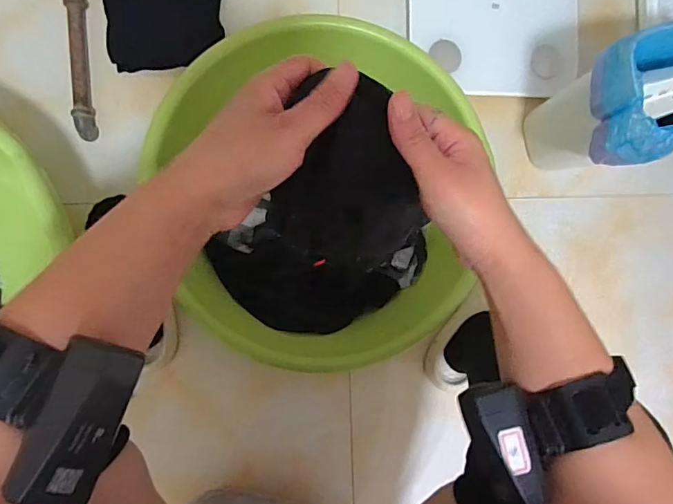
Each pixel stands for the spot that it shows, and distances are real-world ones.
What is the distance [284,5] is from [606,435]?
755 millimetres

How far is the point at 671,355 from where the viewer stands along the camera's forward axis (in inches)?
32.54

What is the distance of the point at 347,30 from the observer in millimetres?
607

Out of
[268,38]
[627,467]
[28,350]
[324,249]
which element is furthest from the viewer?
[324,249]

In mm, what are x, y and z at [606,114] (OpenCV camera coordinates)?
(337, -171, 569)

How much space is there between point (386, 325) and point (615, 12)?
70.9cm

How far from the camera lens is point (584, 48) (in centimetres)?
86.0

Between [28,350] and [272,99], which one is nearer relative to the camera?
[28,350]

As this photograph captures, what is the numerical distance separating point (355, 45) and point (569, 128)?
1.218 feet

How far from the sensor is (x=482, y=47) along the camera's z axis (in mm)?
784

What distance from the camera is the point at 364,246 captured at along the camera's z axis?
2.202ft

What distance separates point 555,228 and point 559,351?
58.3 centimetres

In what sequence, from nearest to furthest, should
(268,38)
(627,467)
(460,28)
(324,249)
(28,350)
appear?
(28,350) < (627,467) < (268,38) < (324,249) < (460,28)

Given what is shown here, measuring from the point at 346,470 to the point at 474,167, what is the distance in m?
0.636

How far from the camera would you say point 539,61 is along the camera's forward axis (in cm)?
77.2

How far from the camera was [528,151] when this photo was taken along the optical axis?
2.607ft

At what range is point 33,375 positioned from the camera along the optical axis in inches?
8.42

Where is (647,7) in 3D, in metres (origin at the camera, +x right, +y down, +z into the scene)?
(0.538, -0.422, 0.793)

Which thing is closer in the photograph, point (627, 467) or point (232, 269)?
point (627, 467)

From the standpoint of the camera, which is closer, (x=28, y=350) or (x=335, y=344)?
(x=28, y=350)

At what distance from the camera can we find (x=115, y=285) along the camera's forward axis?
237mm

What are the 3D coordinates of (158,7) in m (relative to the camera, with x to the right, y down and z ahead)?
(-0.273, -0.377, 0.727)

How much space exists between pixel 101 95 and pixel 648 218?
0.935 metres
